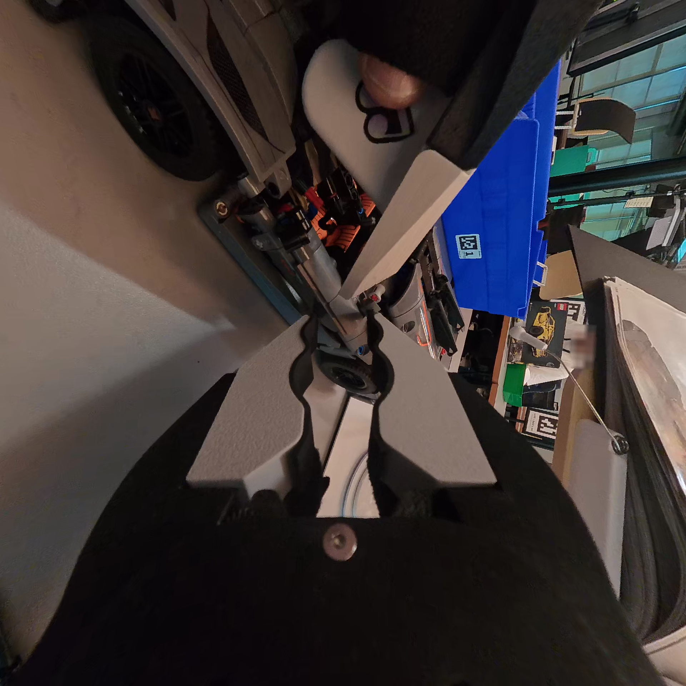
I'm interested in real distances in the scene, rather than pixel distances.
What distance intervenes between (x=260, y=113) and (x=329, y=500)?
25.4cm

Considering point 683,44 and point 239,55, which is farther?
point 683,44

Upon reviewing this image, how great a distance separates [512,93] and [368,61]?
0.126 feet

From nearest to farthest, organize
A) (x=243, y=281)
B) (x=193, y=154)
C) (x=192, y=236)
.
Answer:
(x=193, y=154) < (x=192, y=236) < (x=243, y=281)

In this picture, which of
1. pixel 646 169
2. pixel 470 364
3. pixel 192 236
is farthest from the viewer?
pixel 470 364

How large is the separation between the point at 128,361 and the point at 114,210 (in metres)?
0.056

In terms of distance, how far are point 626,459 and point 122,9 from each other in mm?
299

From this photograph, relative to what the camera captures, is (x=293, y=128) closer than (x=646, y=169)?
Yes

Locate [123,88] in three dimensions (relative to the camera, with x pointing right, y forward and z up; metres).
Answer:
(-0.070, 0.092, 0.081)

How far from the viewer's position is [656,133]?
4.537 metres

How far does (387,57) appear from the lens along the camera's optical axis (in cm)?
7.2

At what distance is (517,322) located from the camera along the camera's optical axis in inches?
68.82

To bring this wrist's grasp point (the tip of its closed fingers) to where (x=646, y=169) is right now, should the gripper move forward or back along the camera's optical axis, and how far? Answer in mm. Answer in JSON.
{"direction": "forward", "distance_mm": 515}

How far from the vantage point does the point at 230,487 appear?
62 mm

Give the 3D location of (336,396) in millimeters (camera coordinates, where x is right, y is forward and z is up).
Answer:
(-5, 236, -44)

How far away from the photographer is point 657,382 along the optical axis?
0.652ft

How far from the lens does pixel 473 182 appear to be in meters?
0.320

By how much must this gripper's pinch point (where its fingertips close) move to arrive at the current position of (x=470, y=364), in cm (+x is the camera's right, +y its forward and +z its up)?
(108.3, 230.3, -19.6)

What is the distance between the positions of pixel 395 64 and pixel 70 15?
0.097 meters

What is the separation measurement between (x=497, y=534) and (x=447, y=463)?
0.052ft

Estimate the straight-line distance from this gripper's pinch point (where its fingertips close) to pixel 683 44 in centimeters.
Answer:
775.1

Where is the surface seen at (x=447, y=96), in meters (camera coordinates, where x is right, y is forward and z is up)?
(0.028, 0.078, 0.067)

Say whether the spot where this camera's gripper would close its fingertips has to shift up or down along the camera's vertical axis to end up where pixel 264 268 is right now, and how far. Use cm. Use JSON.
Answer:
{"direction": "up", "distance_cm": 2.2}

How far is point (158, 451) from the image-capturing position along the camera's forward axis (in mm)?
68

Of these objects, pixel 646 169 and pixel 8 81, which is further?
pixel 646 169

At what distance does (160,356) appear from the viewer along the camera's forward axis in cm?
12.3

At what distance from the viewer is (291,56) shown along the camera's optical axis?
96mm
